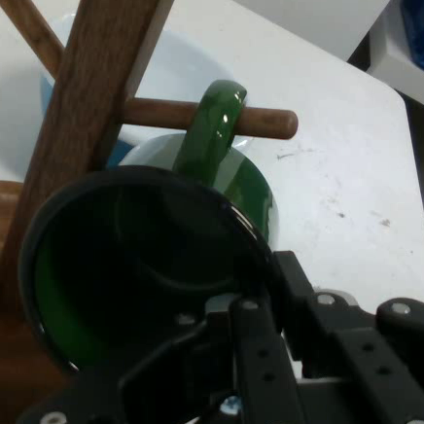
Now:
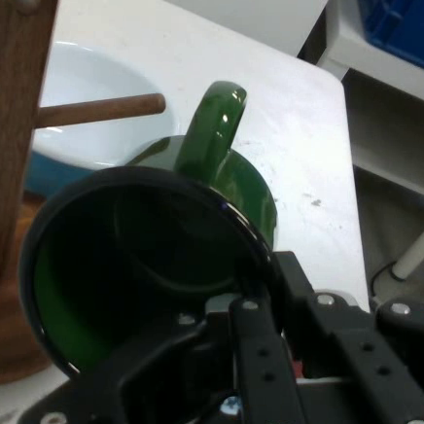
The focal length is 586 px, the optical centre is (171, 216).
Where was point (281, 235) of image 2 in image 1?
[351, 255]
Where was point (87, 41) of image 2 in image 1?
hidden
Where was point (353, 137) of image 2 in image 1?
hidden
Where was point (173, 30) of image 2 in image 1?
[231, 25]
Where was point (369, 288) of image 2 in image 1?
hidden
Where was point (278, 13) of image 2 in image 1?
[325, 25]
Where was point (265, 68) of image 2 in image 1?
[325, 74]
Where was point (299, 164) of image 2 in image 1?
[364, 179]
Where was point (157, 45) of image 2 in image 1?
[214, 38]
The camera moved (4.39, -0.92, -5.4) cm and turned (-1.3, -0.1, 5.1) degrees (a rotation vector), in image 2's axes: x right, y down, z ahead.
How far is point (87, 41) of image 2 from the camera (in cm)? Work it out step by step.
Match in image 1: hidden, so can't triangulate
Depth ≈ 61.4 cm
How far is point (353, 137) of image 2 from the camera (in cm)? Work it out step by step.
Match in image 1: hidden, so can't triangulate
Depth ≈ 133.3 cm
